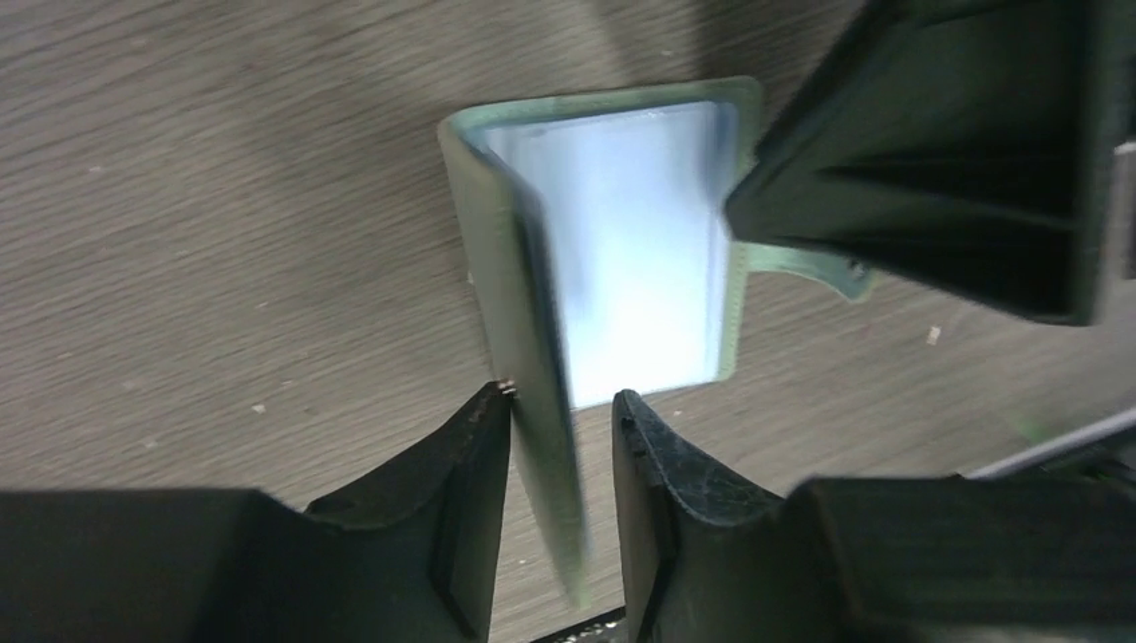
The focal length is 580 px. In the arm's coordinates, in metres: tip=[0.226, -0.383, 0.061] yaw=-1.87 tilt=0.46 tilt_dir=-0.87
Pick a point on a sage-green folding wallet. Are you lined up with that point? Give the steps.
Sage-green folding wallet: pixel (598, 174)
Going straight down, the gripper lands at: (558, 394)
Error right in the picture ≈ 0.021 m
Error up in the picture ≈ 0.046 m
Picture right, in the arm's axes = (cos(yaw), sin(yaw)) = (cos(-1.87), sin(-1.87)) = (-0.295, -0.956)
Picture up, in the arm's axes = (-sin(yaw), cos(yaw)) = (0.956, -0.295)
Move = error right × picture right + error up × picture up = 0.021 × (-0.295, -0.956) + 0.046 × (0.956, -0.295) = (0.038, -0.034) m
New position = tip + move = (0.226, -0.383) + (0.038, -0.034) = (0.264, -0.417) m
Distance to move = √(0.038² + (-0.034)²) = 0.051 m
Lined up (within 0.02 m)? 0.051 ≥ 0.02, so no
